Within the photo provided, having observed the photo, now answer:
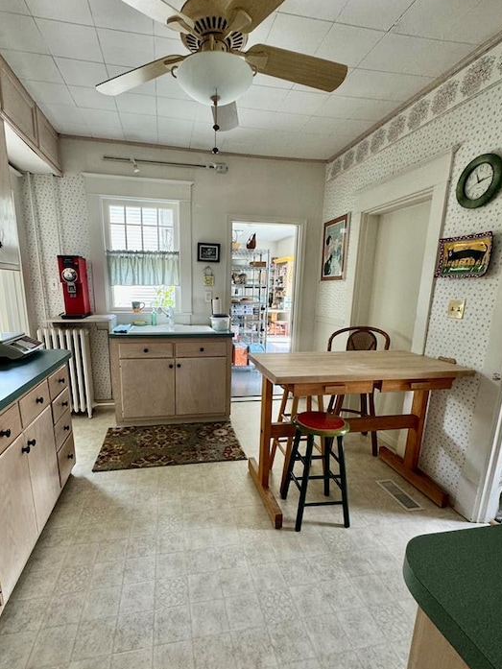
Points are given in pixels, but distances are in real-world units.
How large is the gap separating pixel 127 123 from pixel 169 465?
9.46 ft

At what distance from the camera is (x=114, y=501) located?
1.98 m

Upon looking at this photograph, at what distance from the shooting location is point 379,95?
258 cm

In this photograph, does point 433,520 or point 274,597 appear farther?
point 433,520

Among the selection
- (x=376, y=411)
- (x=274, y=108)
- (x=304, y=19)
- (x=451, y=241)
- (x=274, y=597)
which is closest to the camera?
(x=274, y=597)

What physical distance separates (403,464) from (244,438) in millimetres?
1308

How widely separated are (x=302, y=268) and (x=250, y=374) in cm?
198

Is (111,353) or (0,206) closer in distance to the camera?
(0,206)

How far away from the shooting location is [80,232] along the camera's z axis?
3272 millimetres

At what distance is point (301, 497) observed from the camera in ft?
5.94

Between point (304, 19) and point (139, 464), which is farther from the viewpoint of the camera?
point (139, 464)

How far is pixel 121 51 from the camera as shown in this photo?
6.76ft

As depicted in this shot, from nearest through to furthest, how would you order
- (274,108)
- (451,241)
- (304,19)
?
(304,19) < (451,241) < (274,108)

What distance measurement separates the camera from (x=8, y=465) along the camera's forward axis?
4.24 ft

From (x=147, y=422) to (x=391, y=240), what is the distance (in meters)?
2.81

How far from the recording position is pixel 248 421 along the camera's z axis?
11.0ft

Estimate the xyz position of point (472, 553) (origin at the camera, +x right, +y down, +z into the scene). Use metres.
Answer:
(0.39, 0.39, 0.57)

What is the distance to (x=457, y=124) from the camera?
228 cm

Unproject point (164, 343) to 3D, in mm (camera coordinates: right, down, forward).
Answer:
(-808, 95, 2968)

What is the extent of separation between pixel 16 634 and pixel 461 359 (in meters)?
2.69

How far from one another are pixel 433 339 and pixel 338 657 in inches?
76.4

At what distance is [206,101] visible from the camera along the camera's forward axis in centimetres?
150

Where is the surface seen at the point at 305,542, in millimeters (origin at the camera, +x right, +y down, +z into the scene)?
(298, 1164, 1741)
